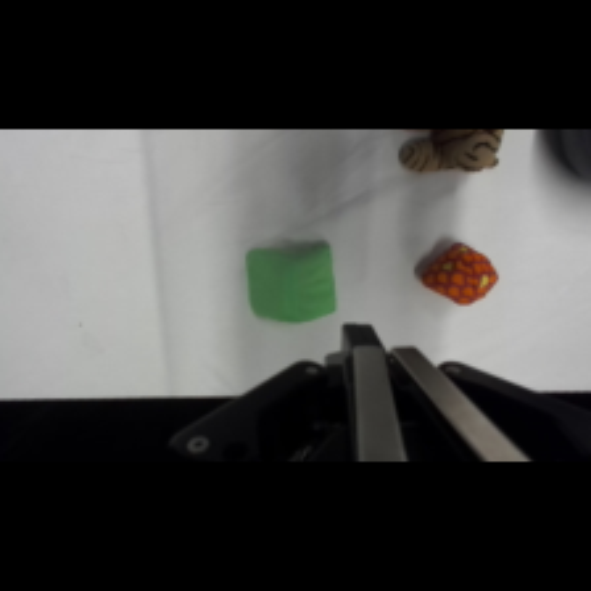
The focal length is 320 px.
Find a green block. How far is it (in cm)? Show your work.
Pixel: (291, 283)
Opposite edges: (249, 288), (333, 280)
Size in pixels = √((333 − 249)² + (288 − 280)²) = 84 px
True size ≈ 9.7 cm
Distance = focal length × true size ÷ size in pixels = 320 × 9.7 ÷ 84 = 37.0 cm
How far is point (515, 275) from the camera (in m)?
0.388
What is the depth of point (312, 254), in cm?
35.5
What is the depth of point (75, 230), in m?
0.361
